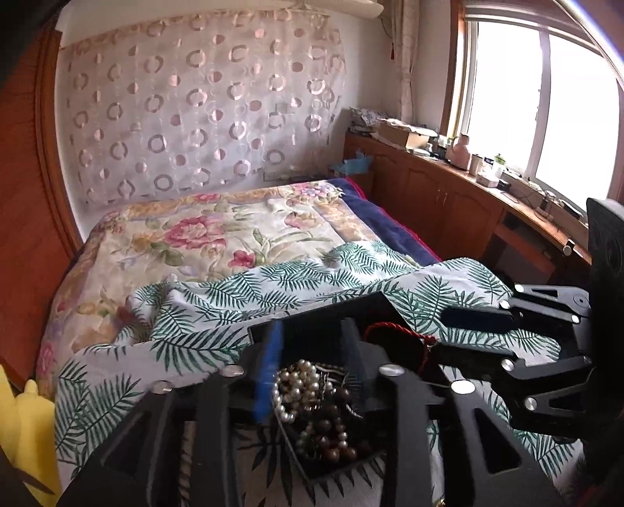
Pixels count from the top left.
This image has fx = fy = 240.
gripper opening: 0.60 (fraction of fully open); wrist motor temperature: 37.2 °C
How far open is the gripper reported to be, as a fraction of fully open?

0.60 of fully open

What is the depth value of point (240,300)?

~59.8 centimetres

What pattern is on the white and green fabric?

Green fern-like leaves

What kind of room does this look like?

It looks like a bedroom with a large window.

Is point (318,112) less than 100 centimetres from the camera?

No

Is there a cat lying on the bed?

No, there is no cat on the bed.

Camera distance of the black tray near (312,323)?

~19.8 centimetres

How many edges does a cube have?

Twelve edges

